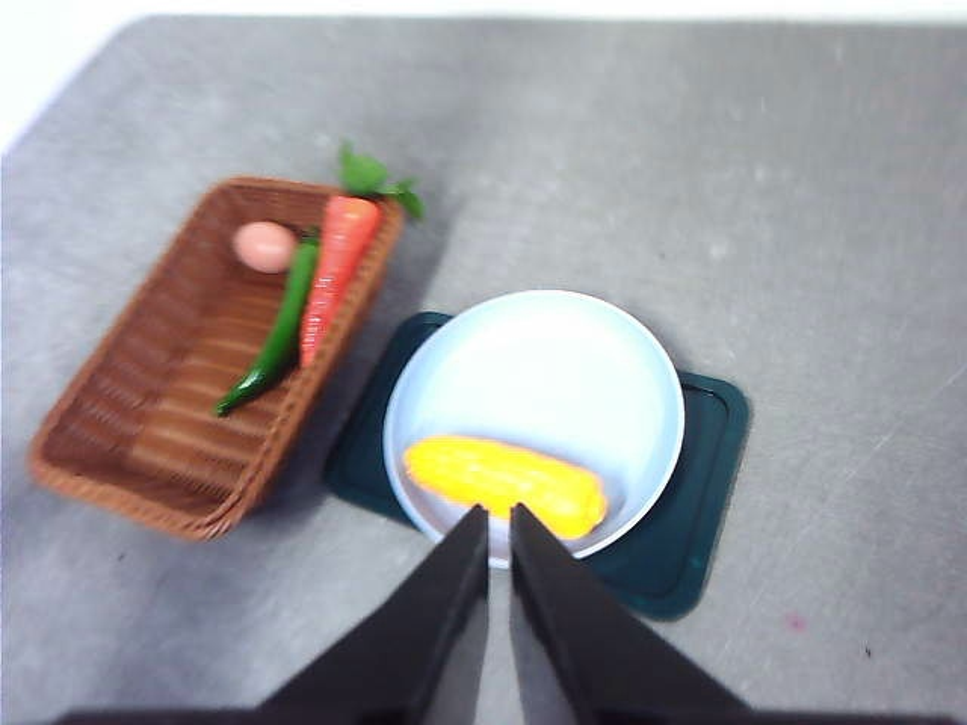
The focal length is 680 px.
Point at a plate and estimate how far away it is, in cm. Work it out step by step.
Location: (549, 370)
Edge pixels: (391, 403), (682, 436)
Size in pixels = sqrt((682 - 391)^2 + (436 - 403)^2) = 293 px
True size: about 19.5 cm
Depth = focal length * true size / size in pixels = 680 * 19.5 / 293 = 45.3 cm
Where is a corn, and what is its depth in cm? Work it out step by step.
Location: (491, 475)
Edge pixels: (409, 448), (604, 513)
Size in pixels = sqrt((604 - 409)^2 + (513 - 448)^2) = 206 px
True size: about 13.1 cm
Depth = focal length * true size / size in pixels = 680 * 13.1 / 206 = 43.2 cm
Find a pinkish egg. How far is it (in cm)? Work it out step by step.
Location: (263, 245)
Edge pixels: (234, 236), (291, 255)
Size in pixels = sqrt((291 - 234)^2 + (255 - 236)^2) = 60 px
True size: about 5.0 cm
Depth = focal length * true size / size in pixels = 680 * 5.0 / 60 = 56.7 cm
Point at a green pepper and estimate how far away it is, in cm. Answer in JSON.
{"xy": [280, 348], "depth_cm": 51.4}
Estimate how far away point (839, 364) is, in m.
0.45
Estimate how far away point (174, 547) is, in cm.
49.0
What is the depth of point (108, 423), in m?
0.52
